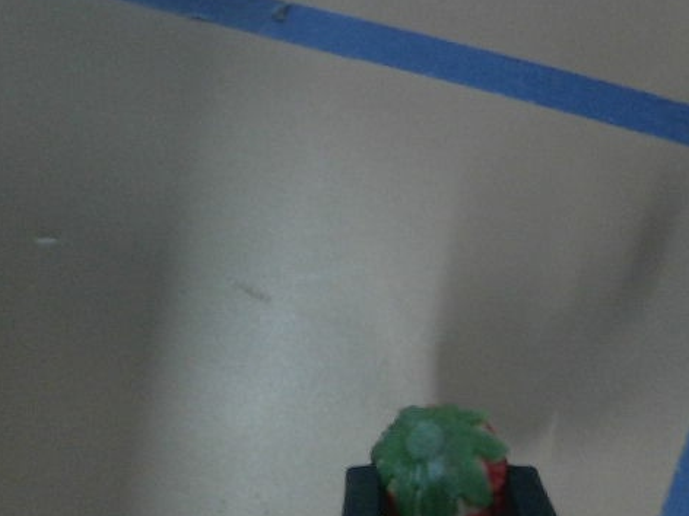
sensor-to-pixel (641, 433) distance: 17.8 centimeters
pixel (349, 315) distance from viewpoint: 18.5 centimeters
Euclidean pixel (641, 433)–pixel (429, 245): 7.7 centimeters
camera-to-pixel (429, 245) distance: 18.0 centimeters
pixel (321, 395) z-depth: 18.9 centimeters
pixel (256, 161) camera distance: 18.4 centimeters
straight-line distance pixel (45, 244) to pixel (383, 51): 10.7 centimeters
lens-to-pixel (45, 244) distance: 19.5 centimeters
